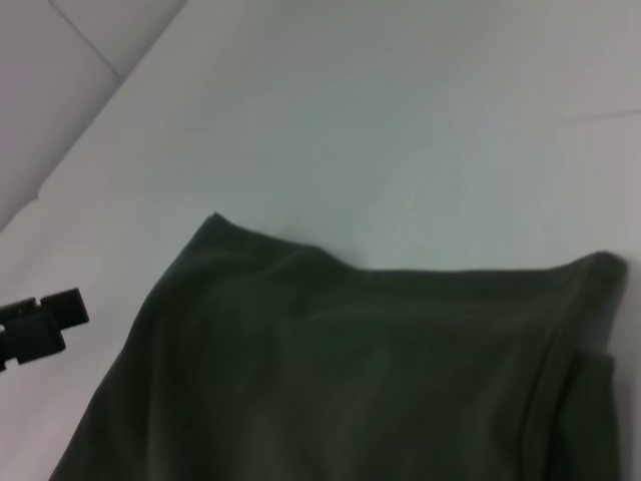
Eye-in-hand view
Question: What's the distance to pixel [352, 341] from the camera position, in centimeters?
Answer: about 31.0 centimeters

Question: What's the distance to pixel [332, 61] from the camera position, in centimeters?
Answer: about 55.3 centimeters

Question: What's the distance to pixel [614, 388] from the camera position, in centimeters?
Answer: about 23.1 centimeters

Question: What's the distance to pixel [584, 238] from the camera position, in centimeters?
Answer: about 28.4 centimeters

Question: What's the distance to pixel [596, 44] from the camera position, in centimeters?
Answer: about 37.0 centimeters

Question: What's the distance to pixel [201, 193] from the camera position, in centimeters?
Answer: about 52.4 centimeters

